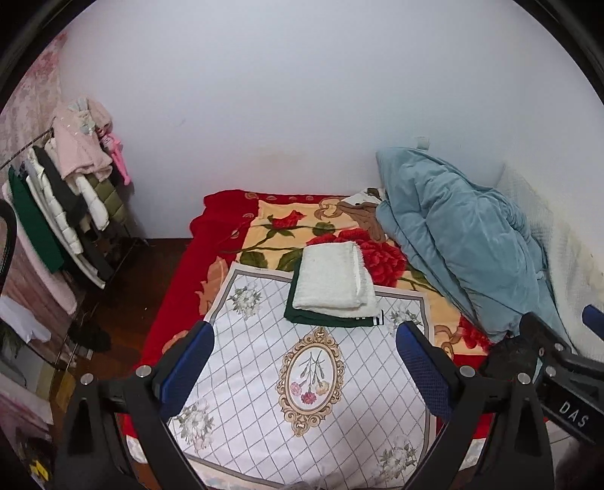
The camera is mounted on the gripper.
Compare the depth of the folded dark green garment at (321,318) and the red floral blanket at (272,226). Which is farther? red floral blanket
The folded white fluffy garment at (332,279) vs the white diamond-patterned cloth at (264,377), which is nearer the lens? white diamond-patterned cloth
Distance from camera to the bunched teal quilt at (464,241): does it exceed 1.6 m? no
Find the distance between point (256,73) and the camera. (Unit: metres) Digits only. 0.832
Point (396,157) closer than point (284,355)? no
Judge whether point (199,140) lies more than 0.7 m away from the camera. yes
